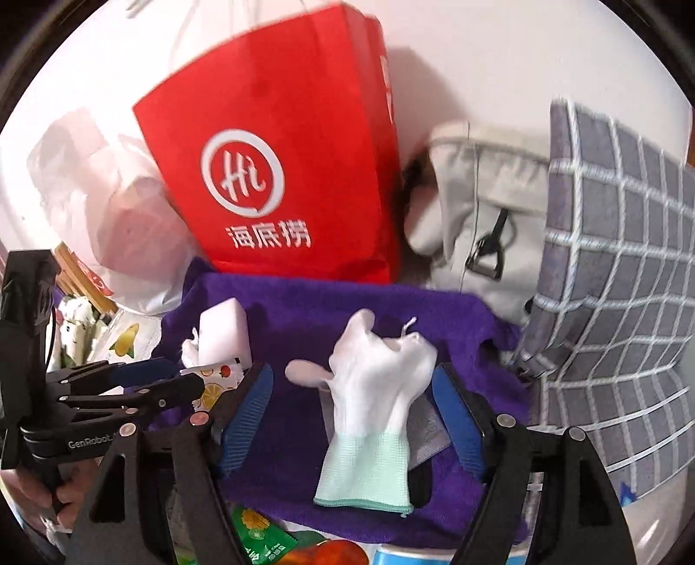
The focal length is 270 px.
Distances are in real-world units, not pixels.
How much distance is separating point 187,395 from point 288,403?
0.310 ft

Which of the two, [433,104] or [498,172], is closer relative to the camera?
[498,172]

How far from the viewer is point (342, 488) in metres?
0.15

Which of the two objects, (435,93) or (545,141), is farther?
(435,93)

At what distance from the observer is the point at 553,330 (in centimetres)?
14.2

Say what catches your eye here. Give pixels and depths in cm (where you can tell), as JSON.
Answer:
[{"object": "fruit-print sachet", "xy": [213, 378], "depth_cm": 21.6}, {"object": "grey checked cushion", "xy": [616, 283]}, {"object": "grey backpack", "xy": [482, 217], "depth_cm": 19.4}, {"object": "crumpled white cloth", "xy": [190, 347], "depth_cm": 24.5}, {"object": "mint cuff", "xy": [368, 471], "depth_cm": 15.3}, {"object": "purple towel", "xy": [303, 304], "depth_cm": 27.8}]

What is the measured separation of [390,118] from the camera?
203 millimetres

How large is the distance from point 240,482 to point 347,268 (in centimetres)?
21.2

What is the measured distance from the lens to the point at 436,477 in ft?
0.51

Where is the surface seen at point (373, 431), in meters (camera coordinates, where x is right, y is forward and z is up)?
(0.014, 0.164, -0.091)

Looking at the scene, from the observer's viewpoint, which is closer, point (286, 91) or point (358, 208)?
point (286, 91)

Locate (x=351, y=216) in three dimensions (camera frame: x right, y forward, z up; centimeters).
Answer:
(-0.2, 21.0, 6.4)

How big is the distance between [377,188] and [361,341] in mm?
113

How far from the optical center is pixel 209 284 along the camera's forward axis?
30.6cm

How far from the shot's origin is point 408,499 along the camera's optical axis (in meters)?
0.14

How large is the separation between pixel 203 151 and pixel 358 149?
13.7 cm

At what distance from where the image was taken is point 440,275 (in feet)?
0.84

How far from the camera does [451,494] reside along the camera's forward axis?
0.432ft
